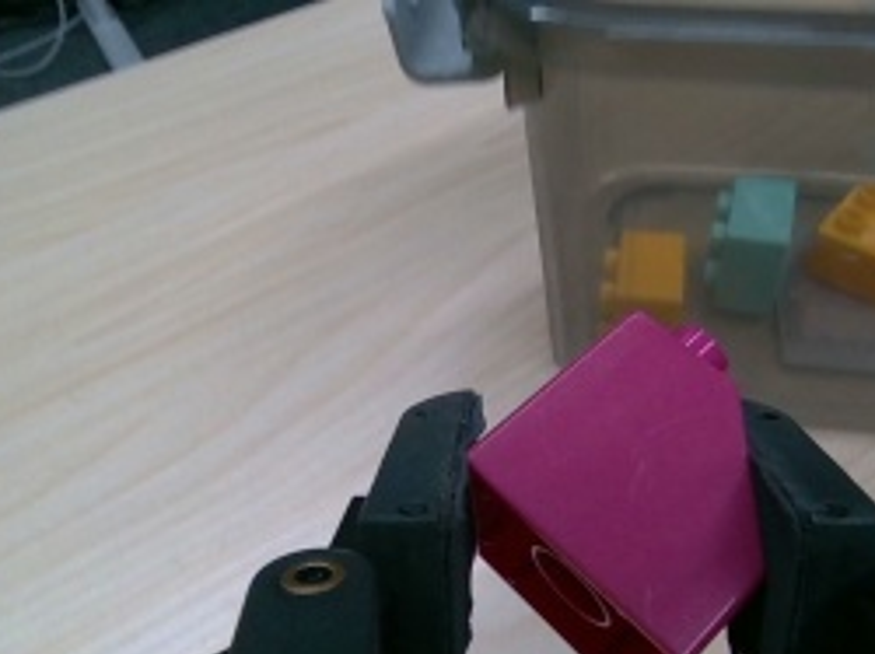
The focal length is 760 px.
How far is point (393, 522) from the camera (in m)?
0.076
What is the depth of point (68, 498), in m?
0.226
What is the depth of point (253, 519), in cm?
21.9
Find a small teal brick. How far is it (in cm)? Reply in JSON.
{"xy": [754, 204], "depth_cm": 15.9}
